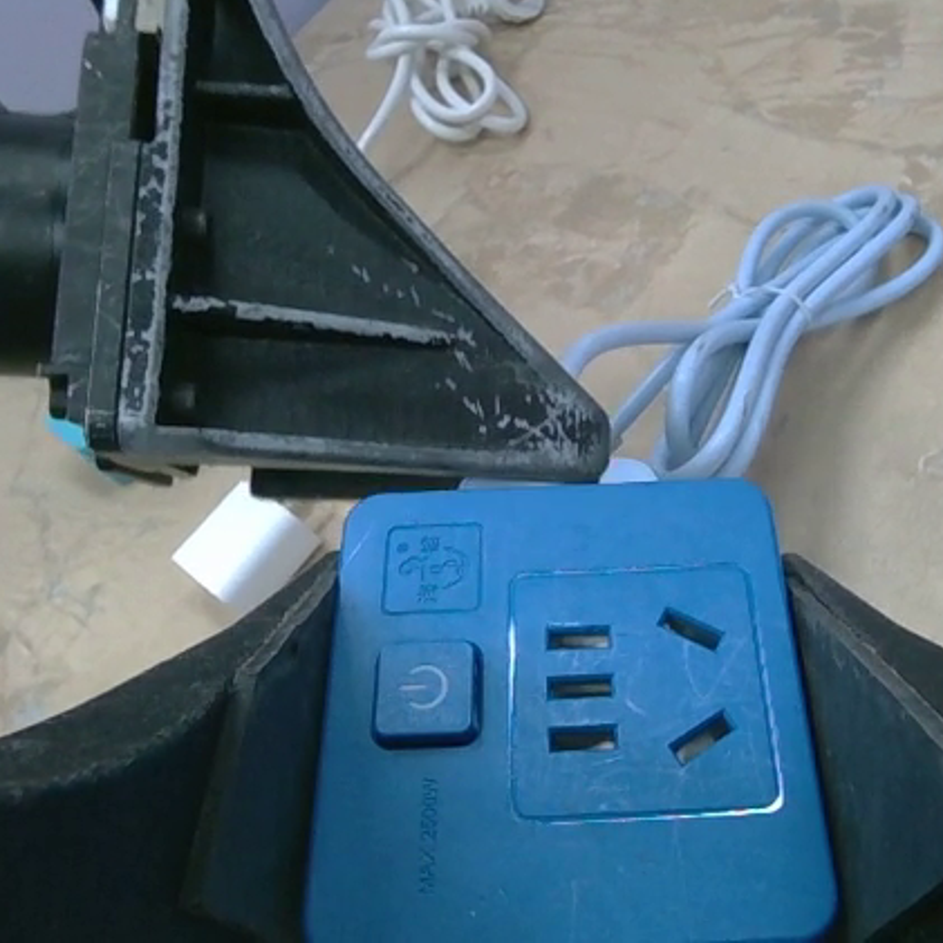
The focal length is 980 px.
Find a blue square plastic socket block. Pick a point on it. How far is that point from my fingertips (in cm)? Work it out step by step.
Where the fingertips would meet: pixel (570, 591), depth ≈ 14.8 cm
Blue square plastic socket block: pixel (567, 796), depth ≈ 11.1 cm
Ahead = object depth − fingertip depth = 11.1 − 14.8 = -3.7 cm
Right of the fingertips ≈ 0.0 cm
Down from the fingertips ≈ 1.7 cm
Total distance = √(ahead² + right² + down²) = √((-3.7)² + 0.0² + 1.7²) = 4.1 cm
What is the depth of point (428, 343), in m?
0.173
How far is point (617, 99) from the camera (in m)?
0.515
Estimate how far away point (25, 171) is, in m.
0.181
